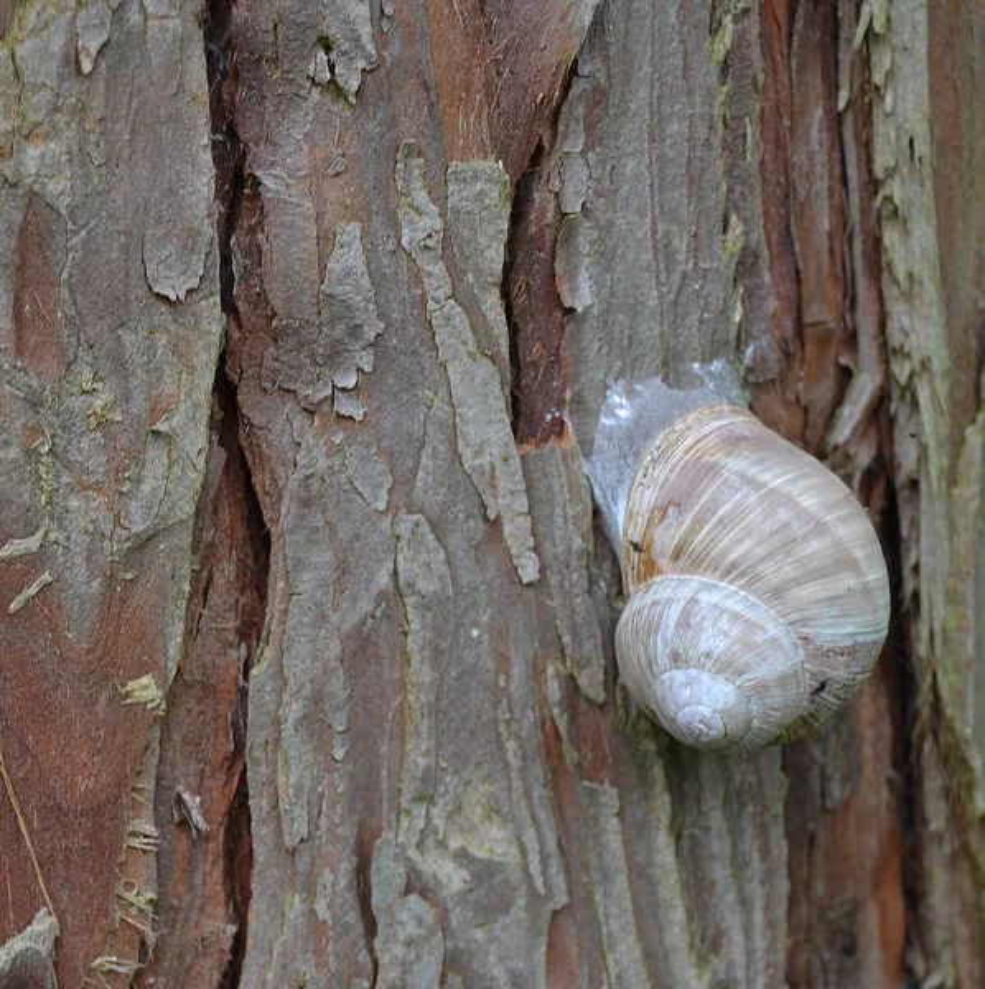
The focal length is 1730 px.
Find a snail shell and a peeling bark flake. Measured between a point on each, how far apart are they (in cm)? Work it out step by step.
Snail shell: at (745, 585), depth: about 20.0 cm
Peeling bark flake: at (466, 373), depth: about 20.4 cm
Offset across the image: about 4.1 cm
Depth offset = 20.4 - 20.0 = 0.4 cm
Distance = sqrt(offset across the image^2 + depth offset^2) = sqrt(4.1^2 + 0.4^2) = 4.1 cm
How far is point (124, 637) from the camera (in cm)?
19.8
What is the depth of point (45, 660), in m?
0.20
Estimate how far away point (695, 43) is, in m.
0.21
